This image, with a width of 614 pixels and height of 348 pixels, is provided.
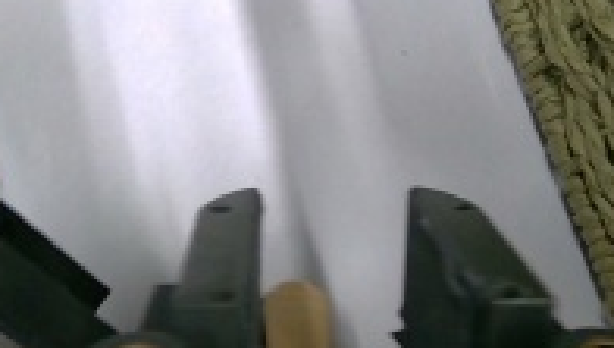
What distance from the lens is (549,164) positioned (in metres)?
0.143

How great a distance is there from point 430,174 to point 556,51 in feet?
0.108

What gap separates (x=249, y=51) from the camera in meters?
0.143

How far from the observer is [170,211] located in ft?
0.428

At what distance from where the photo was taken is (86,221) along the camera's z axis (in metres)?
0.128

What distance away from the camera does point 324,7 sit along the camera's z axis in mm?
149

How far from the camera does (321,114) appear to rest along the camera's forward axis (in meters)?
0.141

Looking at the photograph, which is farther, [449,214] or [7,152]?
[7,152]

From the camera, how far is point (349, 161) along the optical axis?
0.454 ft

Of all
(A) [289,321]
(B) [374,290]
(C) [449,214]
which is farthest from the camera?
(B) [374,290]

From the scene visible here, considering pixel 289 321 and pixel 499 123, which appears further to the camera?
pixel 499 123

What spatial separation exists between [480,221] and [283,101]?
0.065 meters

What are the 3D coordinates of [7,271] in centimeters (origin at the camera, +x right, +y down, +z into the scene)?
(-3.7, 1.2, 8.3)

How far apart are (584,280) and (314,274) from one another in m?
0.053

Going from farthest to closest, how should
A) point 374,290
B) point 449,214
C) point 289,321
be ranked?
1. point 374,290
2. point 289,321
3. point 449,214

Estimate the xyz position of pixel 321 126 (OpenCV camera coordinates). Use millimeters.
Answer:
(3, -10, 140)

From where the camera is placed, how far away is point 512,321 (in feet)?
0.223

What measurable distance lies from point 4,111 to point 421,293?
92mm

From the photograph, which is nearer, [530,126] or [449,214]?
[449,214]

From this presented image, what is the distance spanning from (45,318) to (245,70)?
71 mm

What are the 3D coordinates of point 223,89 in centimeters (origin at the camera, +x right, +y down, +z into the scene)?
(-1.7, -1.7, 14.0)

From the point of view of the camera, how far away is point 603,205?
127mm

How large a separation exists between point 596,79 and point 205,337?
91 millimetres
